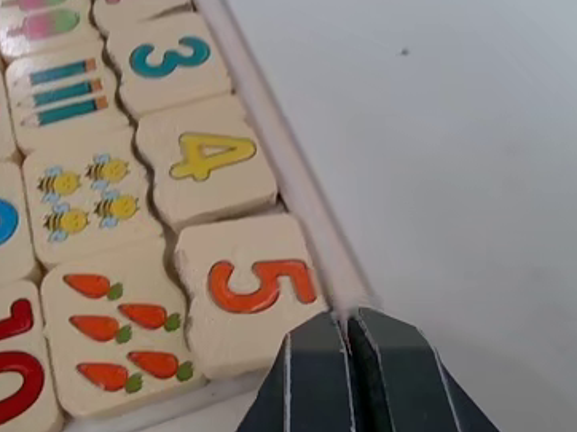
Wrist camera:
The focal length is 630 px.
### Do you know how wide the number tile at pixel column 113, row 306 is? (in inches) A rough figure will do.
1 in

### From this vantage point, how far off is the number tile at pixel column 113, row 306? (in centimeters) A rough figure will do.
13 cm

